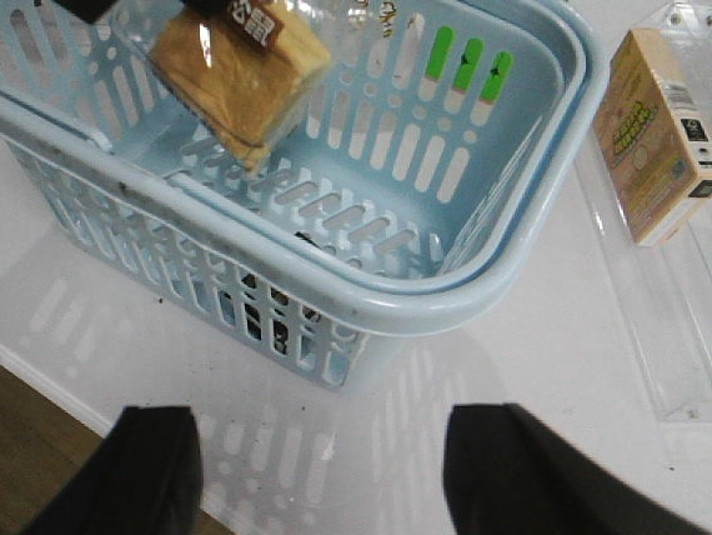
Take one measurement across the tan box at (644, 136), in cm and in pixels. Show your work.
Actual span ≈ 8.4 cm
Endpoints: (603, 151), (701, 117)
Apparent span = √((701 − 603)² + (151 − 117)²) = 104 px
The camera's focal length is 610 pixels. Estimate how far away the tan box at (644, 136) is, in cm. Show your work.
Depth = focal length × actual span ÷ apparent span = 610 × 8.4 ÷ 104 = 49.3 cm
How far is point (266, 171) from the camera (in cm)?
49.0
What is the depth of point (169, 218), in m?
0.253
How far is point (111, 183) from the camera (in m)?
0.256
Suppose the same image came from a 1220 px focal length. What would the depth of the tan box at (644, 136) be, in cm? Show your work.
Depth = focal length × actual span ÷ apparent span = 1220 × 8.4 ÷ 104 = 98.5 cm
